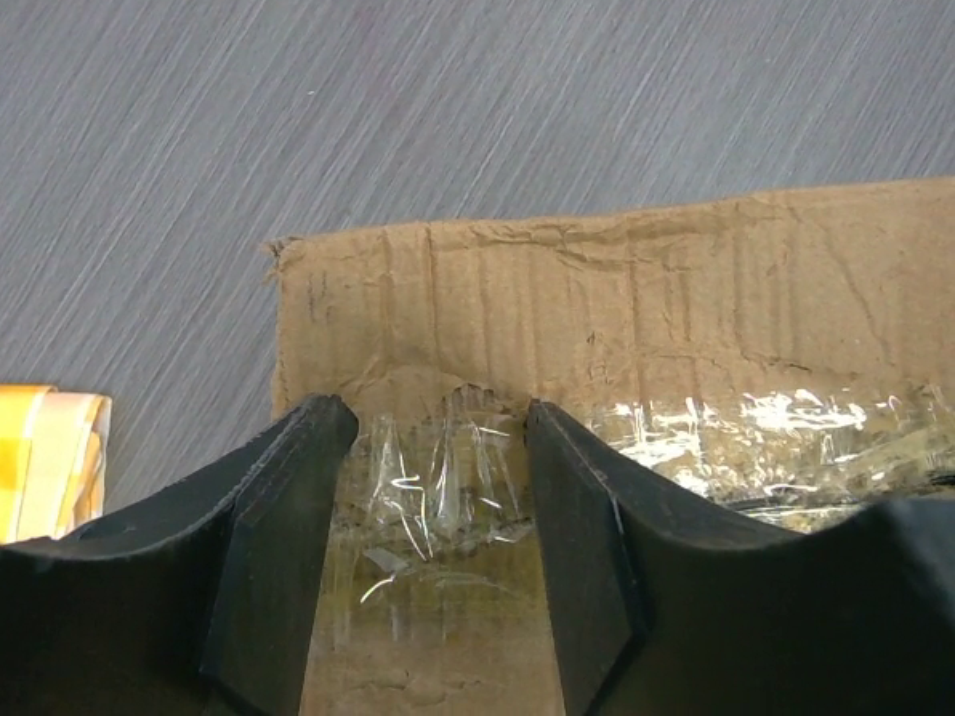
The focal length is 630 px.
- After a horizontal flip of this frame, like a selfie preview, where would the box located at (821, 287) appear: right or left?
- Left
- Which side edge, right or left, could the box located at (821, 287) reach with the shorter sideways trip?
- Right
